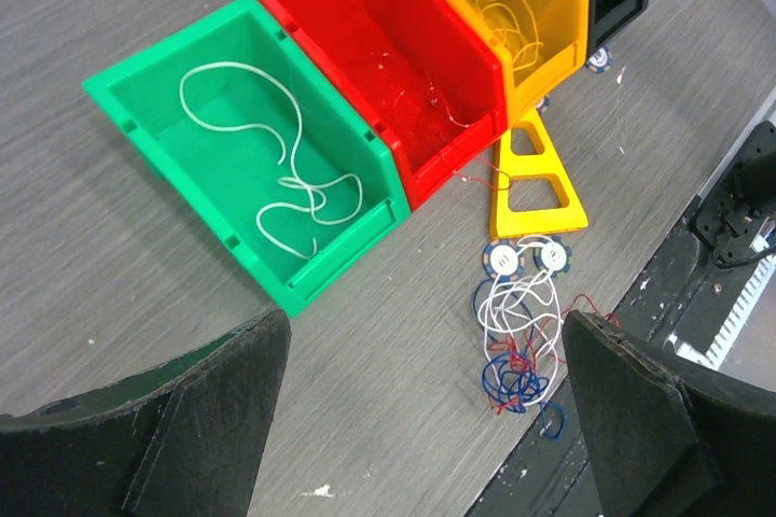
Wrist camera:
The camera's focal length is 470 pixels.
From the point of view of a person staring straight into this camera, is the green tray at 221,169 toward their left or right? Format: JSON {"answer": "right"}
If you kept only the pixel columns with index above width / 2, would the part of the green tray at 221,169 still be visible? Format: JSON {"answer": "no"}
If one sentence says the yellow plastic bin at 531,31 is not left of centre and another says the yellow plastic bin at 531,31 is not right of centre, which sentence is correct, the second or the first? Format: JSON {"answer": "the first"}
